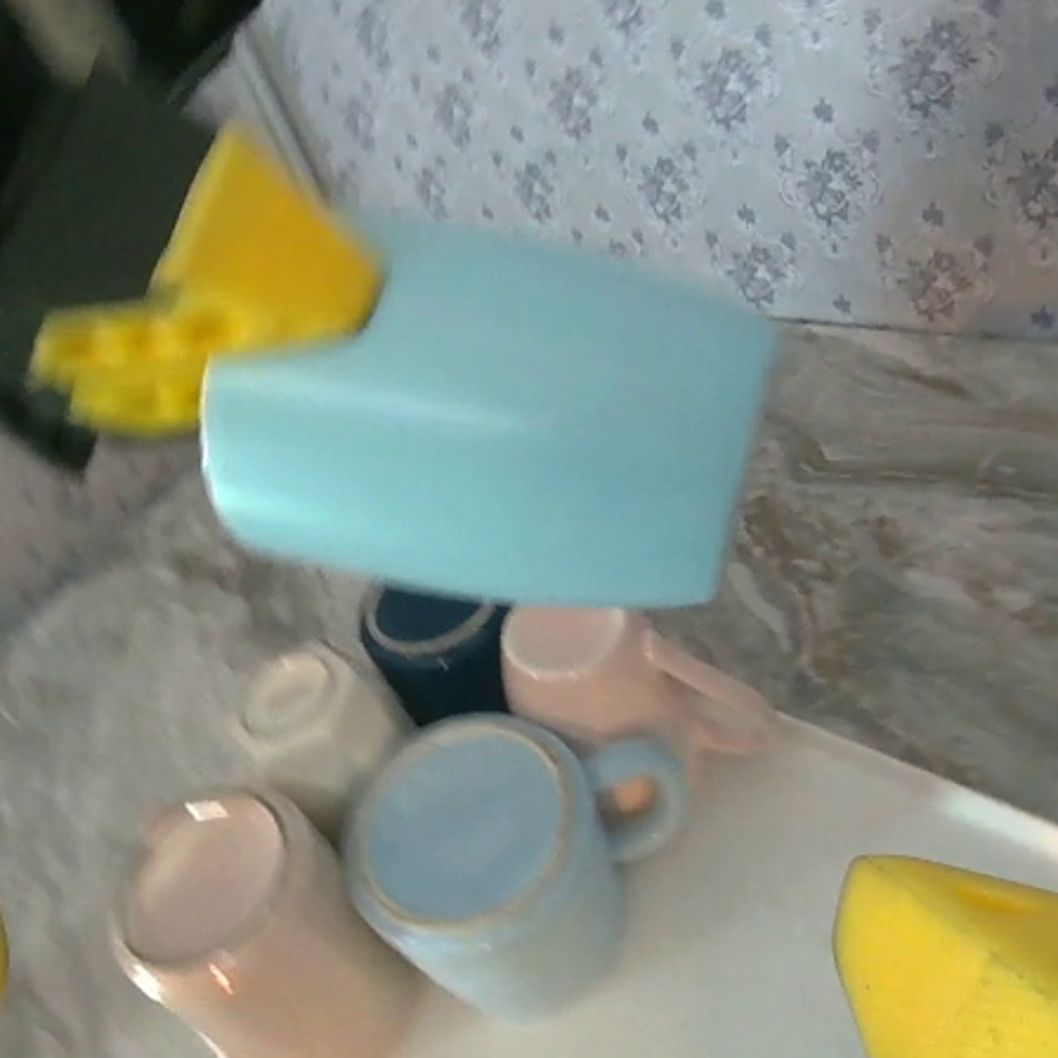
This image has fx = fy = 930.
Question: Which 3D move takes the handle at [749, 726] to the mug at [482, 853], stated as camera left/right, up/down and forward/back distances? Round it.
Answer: Left: 12 centimeters, down: 4 centimeters, back: 5 centimeters.

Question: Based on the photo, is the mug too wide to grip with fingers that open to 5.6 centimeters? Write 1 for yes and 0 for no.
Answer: 1

